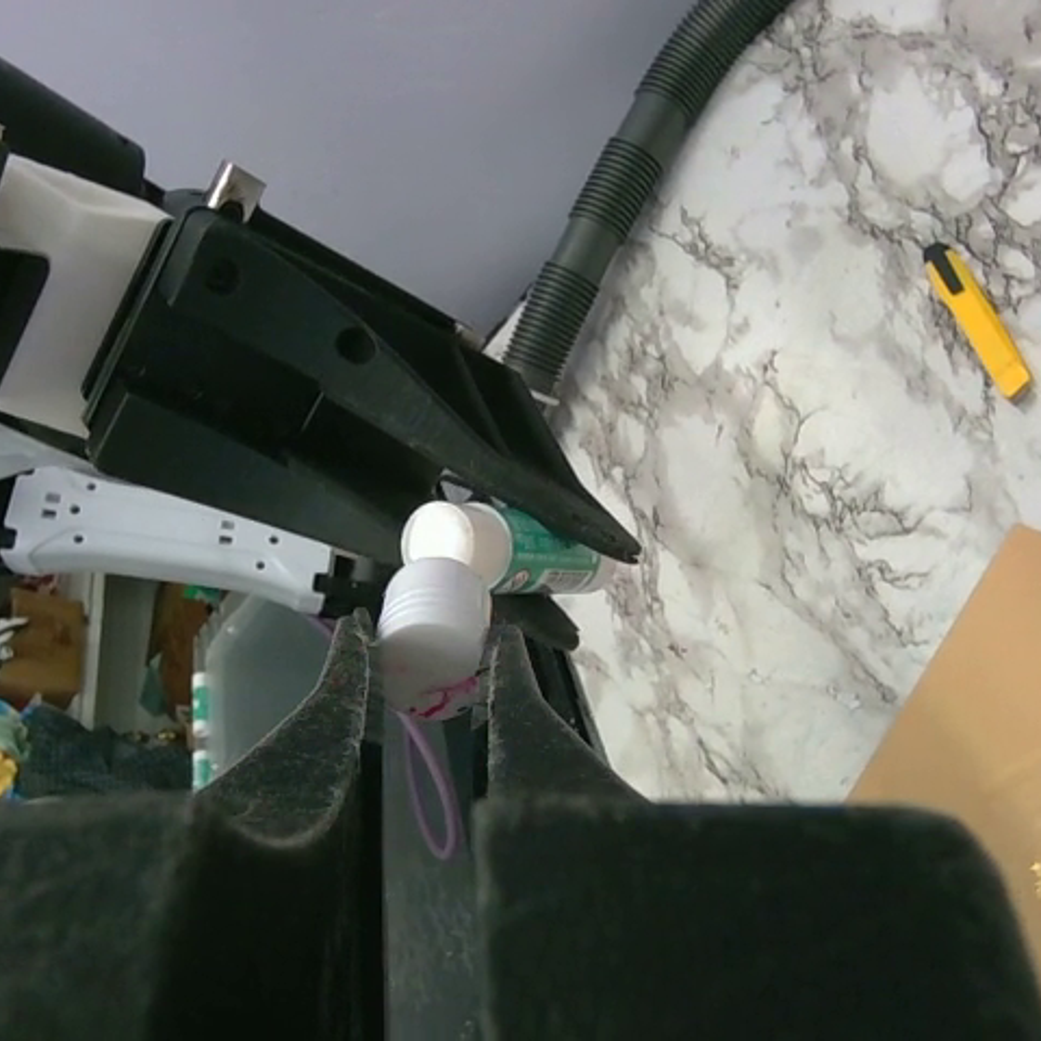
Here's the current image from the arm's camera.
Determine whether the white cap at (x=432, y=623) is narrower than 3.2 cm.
yes
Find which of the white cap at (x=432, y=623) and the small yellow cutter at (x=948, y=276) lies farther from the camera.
small yellow cutter
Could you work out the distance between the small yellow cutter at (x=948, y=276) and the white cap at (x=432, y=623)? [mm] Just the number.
403
